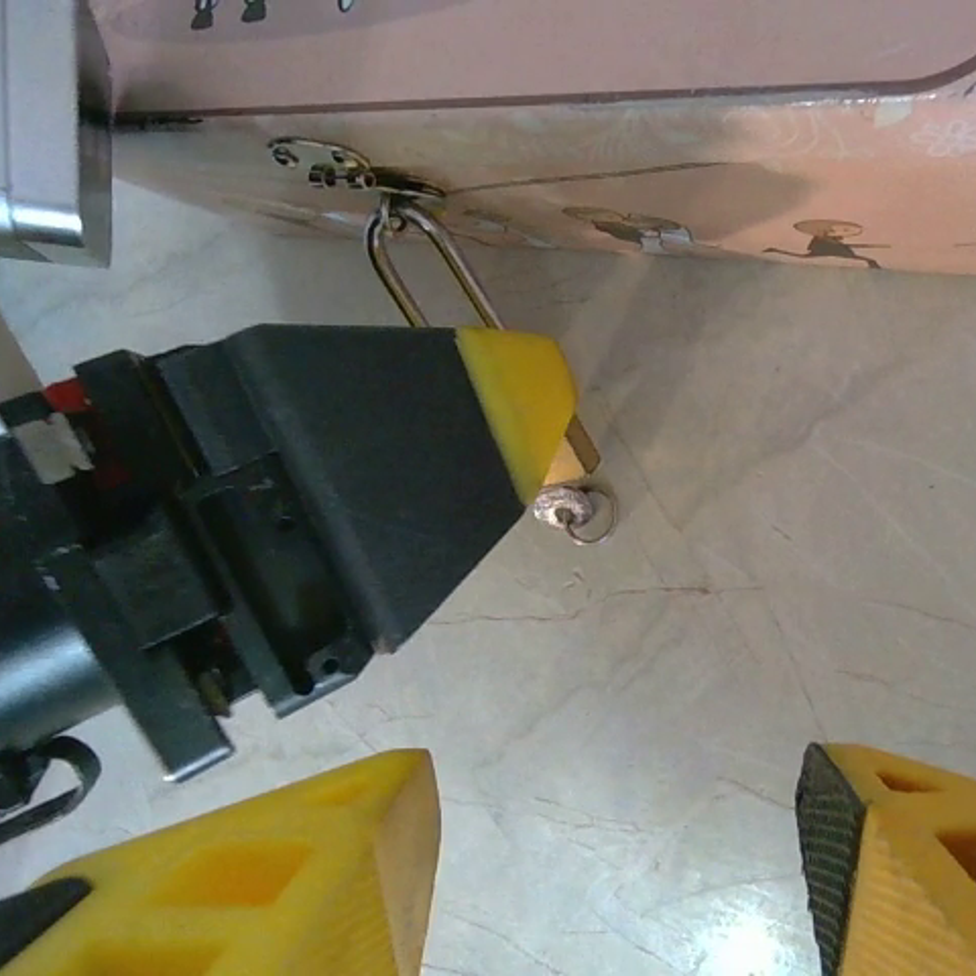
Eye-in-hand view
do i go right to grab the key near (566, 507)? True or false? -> false
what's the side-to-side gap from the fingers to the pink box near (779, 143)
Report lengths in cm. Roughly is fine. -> right: 2
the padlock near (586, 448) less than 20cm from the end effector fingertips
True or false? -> true
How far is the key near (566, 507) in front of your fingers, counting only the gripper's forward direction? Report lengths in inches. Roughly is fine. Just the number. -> 5
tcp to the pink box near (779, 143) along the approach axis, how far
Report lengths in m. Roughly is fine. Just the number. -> 0.05
